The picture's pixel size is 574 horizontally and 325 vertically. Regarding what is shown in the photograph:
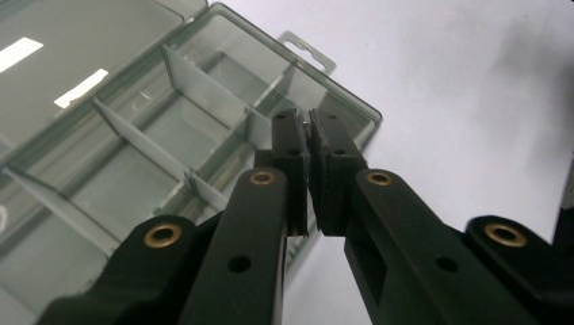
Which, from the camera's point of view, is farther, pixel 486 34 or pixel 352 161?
pixel 486 34

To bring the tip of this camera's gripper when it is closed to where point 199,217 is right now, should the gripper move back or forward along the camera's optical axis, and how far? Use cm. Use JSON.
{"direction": "forward", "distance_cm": 6.7}

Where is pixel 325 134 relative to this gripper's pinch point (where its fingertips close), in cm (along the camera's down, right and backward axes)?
(-0.5, 0.8, 0.7)

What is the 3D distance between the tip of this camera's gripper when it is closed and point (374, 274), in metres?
0.05

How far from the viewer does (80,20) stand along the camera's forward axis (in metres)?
0.21

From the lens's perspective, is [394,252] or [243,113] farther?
[243,113]

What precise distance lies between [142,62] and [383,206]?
155 mm

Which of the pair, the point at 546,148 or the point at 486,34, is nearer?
the point at 546,148

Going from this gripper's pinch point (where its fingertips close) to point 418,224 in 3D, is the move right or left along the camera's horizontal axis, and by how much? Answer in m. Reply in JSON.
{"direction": "right", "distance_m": 0.024}

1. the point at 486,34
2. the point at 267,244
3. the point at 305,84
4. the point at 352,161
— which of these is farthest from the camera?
the point at 486,34

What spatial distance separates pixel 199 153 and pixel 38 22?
0.15m

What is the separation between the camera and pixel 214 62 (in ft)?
0.71

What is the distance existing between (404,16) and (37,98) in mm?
300

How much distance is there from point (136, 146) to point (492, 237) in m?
0.18

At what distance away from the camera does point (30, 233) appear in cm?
15.5

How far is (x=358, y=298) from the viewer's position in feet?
0.58

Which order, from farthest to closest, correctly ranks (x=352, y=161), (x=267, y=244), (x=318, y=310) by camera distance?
(x=318, y=310)
(x=352, y=161)
(x=267, y=244)

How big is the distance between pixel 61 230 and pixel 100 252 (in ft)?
0.08

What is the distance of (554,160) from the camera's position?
0.810 feet

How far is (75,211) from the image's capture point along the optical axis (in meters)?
0.15

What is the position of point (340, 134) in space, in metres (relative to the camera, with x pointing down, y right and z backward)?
(-0.010, 0.018, -0.101)

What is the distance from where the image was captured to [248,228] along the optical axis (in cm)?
6.2

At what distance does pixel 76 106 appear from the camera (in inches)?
5.72

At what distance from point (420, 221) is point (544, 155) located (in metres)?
0.26

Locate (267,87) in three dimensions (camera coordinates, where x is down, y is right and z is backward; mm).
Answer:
(-56, -15, -218)

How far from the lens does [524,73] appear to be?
28.0cm

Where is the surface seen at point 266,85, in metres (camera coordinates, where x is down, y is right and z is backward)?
(-0.057, -0.016, -0.219)
